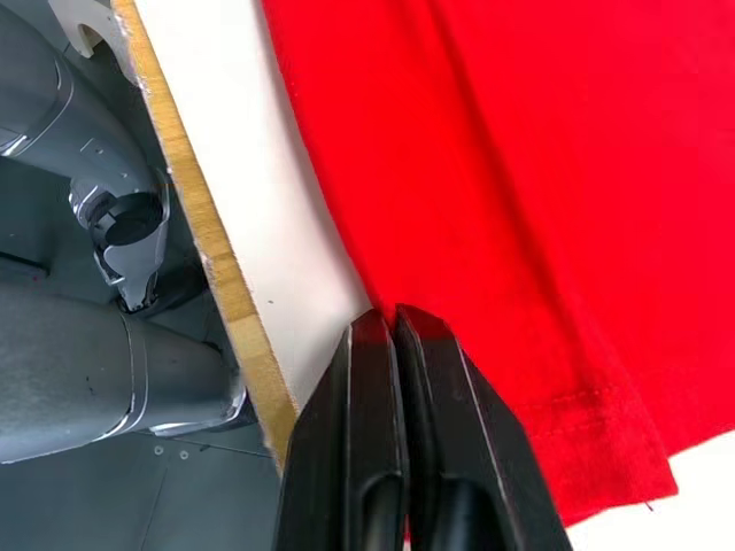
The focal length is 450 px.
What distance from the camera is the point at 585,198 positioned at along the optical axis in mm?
118

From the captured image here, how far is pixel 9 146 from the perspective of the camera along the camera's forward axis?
1.138 feet

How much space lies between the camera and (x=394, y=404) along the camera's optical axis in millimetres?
66

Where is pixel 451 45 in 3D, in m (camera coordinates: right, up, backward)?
(0.023, 0.064, -0.125)

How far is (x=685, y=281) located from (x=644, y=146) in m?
0.041

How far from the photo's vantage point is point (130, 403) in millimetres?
309

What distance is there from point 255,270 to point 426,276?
0.127ft

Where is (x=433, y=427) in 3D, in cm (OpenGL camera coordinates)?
(0.9, -2.1, -6.2)

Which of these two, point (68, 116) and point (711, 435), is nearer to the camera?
point (711, 435)

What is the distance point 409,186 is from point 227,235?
0.045m

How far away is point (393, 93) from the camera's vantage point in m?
0.120

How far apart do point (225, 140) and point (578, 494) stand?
0.112m

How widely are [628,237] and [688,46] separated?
73 millimetres

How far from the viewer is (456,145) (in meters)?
0.118

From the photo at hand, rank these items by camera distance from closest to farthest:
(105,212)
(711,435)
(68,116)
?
(711,435)
(68,116)
(105,212)

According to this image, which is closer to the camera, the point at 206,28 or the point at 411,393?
the point at 411,393

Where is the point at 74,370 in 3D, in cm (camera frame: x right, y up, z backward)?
(-17.2, -5.7, -25.9)

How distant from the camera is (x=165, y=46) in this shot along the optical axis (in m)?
0.118

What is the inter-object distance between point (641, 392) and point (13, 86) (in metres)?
0.409

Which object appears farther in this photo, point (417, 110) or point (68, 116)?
point (68, 116)

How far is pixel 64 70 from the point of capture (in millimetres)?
355

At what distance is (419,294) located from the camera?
10.2cm

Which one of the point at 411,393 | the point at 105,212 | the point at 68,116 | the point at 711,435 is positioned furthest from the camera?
the point at 105,212
